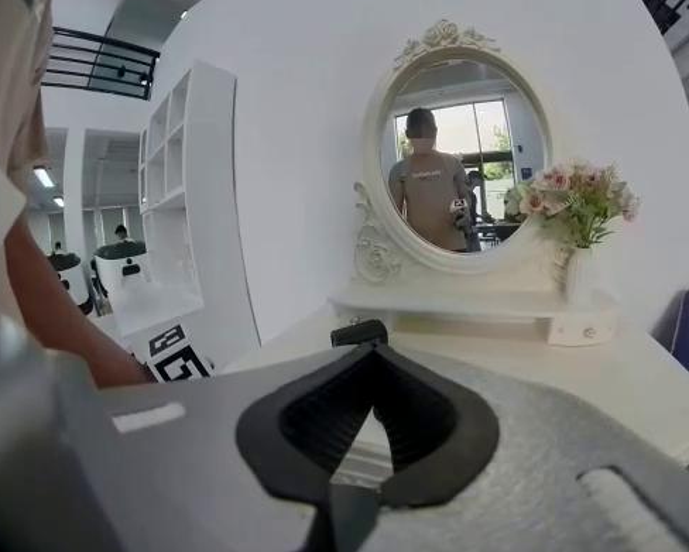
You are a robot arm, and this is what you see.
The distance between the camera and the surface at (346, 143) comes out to 0.57m.
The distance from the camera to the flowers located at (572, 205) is 0.24m.
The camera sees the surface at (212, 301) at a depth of 0.90m.
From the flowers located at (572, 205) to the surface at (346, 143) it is 0.60m.
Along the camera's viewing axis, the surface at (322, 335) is 0.59m out.
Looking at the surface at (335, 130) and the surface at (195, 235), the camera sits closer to the surface at (335, 130).
